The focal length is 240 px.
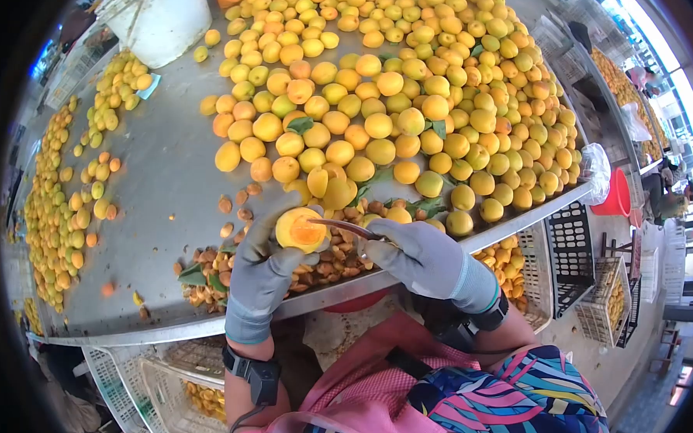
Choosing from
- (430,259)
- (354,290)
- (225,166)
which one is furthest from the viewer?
(225,166)

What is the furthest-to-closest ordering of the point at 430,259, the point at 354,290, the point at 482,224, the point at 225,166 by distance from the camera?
the point at 482,224 → the point at 225,166 → the point at 354,290 → the point at 430,259

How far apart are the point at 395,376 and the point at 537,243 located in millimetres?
627

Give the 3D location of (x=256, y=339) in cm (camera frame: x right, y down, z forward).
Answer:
(-11.0, 14.5, 24.4)

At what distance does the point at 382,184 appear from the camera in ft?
1.29

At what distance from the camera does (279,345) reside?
0.43 m

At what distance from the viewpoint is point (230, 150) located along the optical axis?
0.35 metres

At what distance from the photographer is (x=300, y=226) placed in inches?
8.47

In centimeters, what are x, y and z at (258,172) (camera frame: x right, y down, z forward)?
(-13.9, -7.0, 35.5)

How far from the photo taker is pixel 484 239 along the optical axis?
0.35 meters

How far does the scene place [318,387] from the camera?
1.104 feet

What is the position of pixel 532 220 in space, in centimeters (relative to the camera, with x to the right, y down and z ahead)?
(35.9, 0.4, 36.2)

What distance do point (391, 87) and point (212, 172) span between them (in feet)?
1.17

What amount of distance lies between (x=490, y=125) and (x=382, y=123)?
8.19 inches

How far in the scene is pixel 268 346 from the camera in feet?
0.86

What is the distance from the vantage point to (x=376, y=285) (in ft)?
1.08

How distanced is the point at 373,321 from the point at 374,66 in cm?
72.8

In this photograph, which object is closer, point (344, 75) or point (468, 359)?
point (468, 359)

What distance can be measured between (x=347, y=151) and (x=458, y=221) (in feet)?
0.70

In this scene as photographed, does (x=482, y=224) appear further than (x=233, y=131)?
Yes

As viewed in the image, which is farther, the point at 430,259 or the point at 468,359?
the point at 468,359

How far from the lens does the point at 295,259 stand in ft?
0.72

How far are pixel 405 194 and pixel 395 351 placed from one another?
10.82 inches
